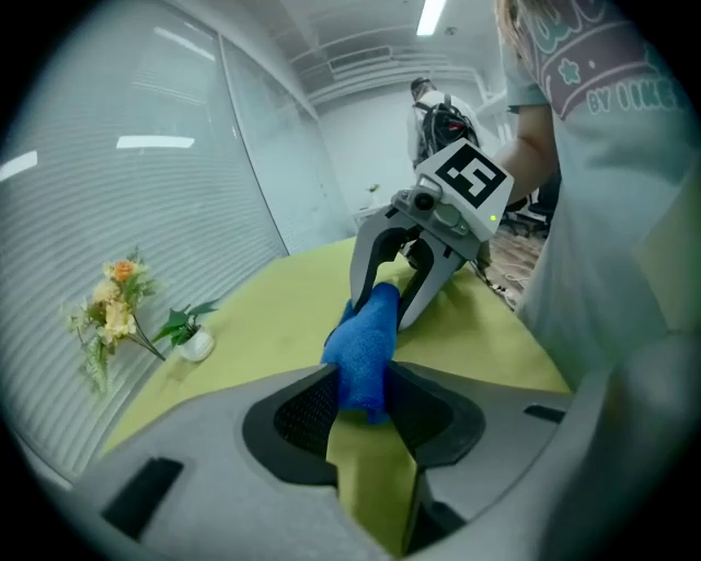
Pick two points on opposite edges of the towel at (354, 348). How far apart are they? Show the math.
Real size ≈ 4.8 cm
Endpoints: (326, 345), (392, 354)
Size in the image = √((392 − 326)² + (354 − 345)²) = 67 px
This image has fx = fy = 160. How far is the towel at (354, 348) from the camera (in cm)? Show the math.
Distance from the camera = focal length × real size ÷ size in the image = 160 × 4.8 ÷ 67 = 11.5 cm
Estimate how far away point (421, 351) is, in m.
0.14
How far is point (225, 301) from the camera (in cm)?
41.2
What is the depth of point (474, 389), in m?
0.05
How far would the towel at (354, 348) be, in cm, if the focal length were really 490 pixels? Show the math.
Distance from the camera = focal length × real size ÷ size in the image = 490 × 4.8 ÷ 67 = 35.1 cm
